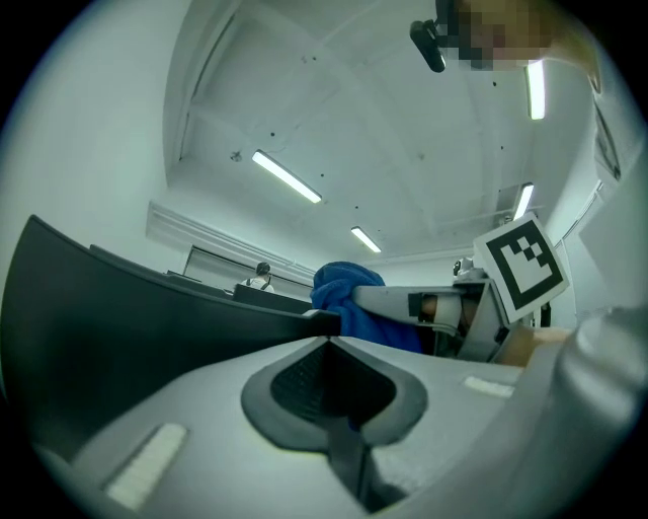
Operator: Quick one: depth of point (215, 159)? Measure in m.
Robot: 2.15 meters
Operator: What's the range from the camera to point (204, 202)? Measure in m.
Robot: 2.22 meters
Operator: Taking depth into account, what's the distance between point (215, 159) and point (432, 156)? Measure in m.
Robot: 3.65 meters
Operator: Going by depth from the camera, is point (432, 156) the nearer one relative to point (282, 234)? Answer yes or no.
Robot: yes
Operator: Between point (226, 142) and point (464, 210), what's closest to the camera?
Robot: point (226, 142)
Operator: Please tell me the depth of point (464, 233) as seen from the camera. Measure in m.
Robot: 2.91 meters
Operator: how far is it point (464, 233) to point (204, 202)
Measure in m.
Robot: 5.56 meters
